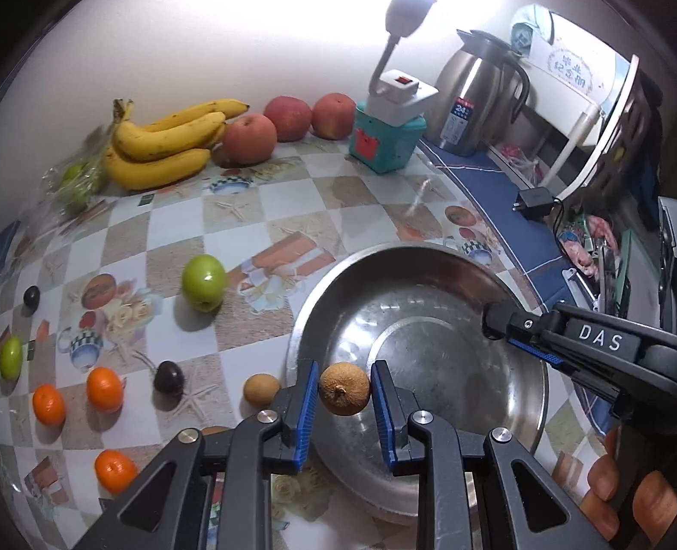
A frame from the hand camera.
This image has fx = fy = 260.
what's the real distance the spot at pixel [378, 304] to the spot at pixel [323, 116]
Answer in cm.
approximately 30.2 centimeters
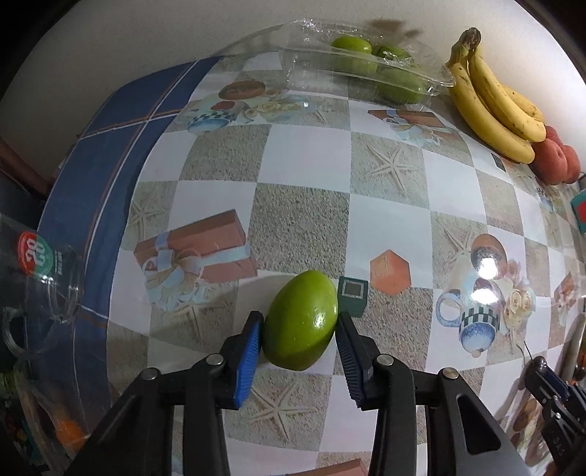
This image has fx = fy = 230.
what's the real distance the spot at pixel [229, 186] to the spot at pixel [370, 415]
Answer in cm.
approximately 19.3 centimeters
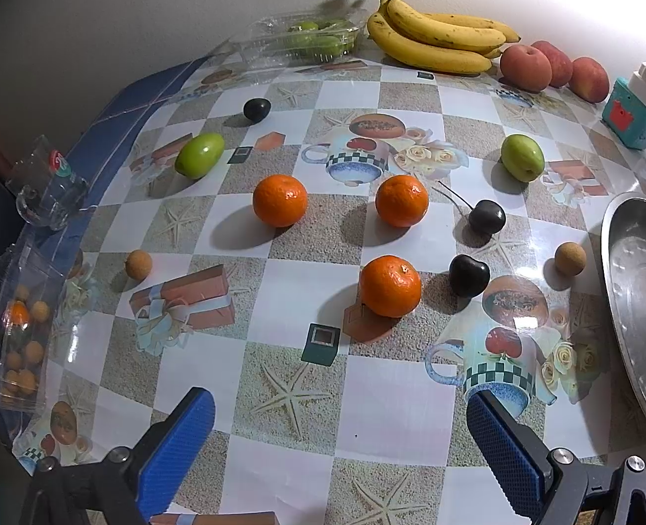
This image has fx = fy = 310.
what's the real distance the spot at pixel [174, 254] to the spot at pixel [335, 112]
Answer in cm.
approximately 21.1 centimeters
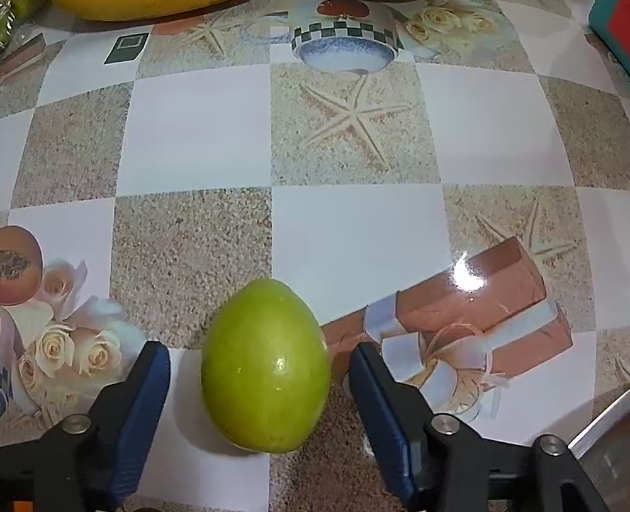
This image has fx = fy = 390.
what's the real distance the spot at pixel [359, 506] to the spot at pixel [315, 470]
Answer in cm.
approximately 2.2 centimeters
